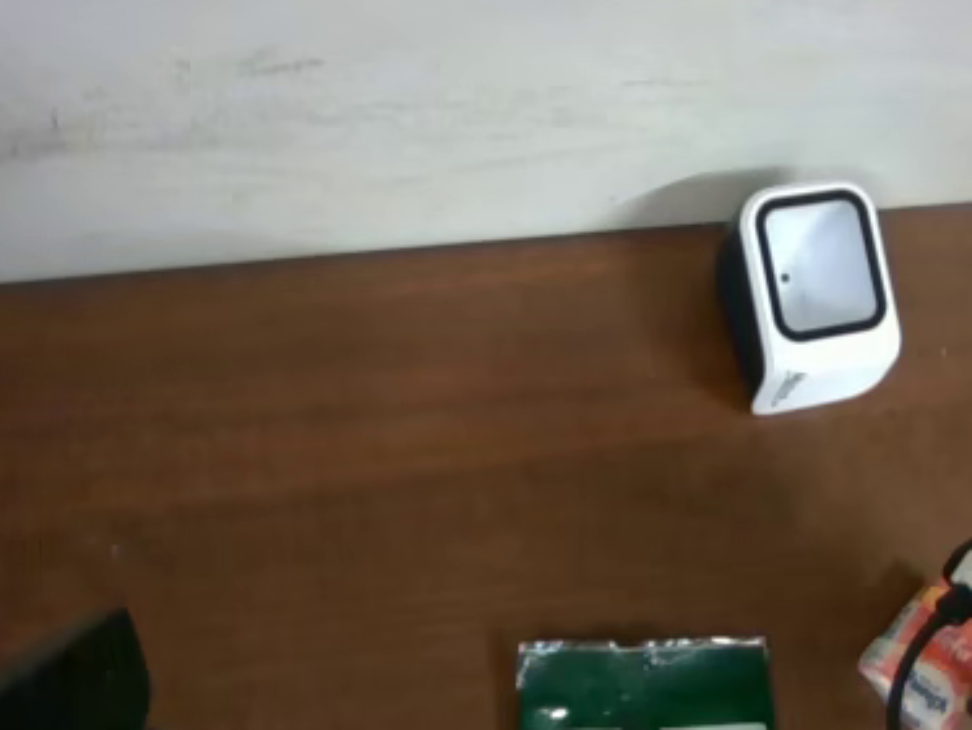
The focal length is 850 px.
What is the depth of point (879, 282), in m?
0.506
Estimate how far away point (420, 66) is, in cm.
40.4
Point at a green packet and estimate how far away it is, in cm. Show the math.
Position in the image: (644, 715)
Edge pixels: (519, 727), (772, 727)
Apparent size = 772 - 519 = 253 px
True size: about 13.8 cm
Distance from the camera = focal length * true size / apparent size = 850 * 13.8 / 253 = 46.4 cm
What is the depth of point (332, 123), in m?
0.431
